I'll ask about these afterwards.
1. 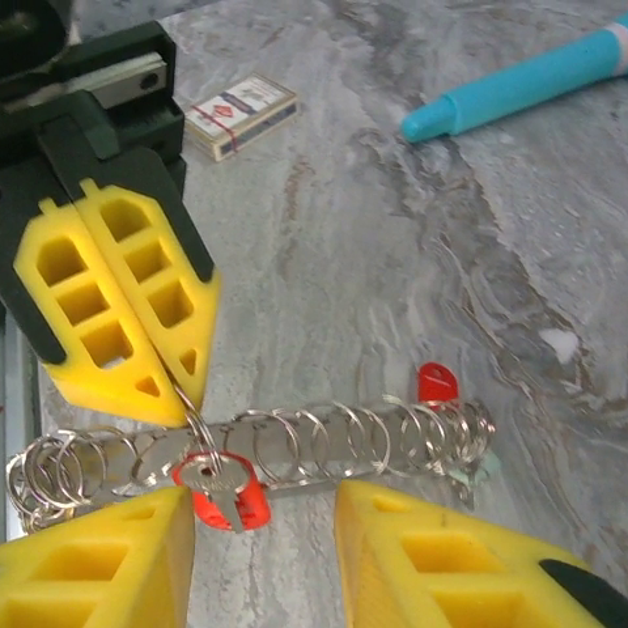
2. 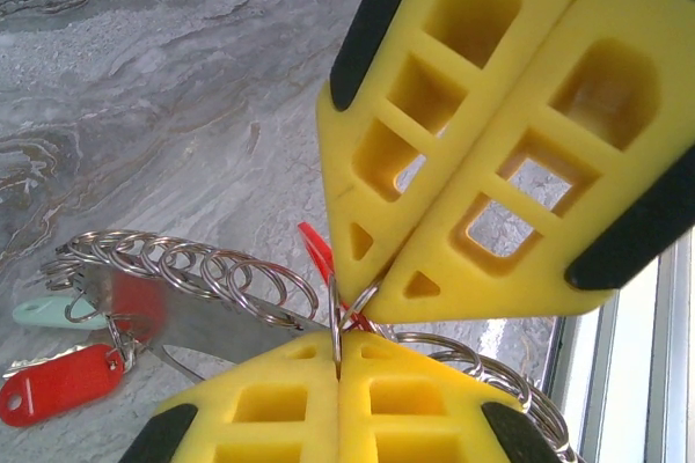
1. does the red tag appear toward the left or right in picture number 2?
left
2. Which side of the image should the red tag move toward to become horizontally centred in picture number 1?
left
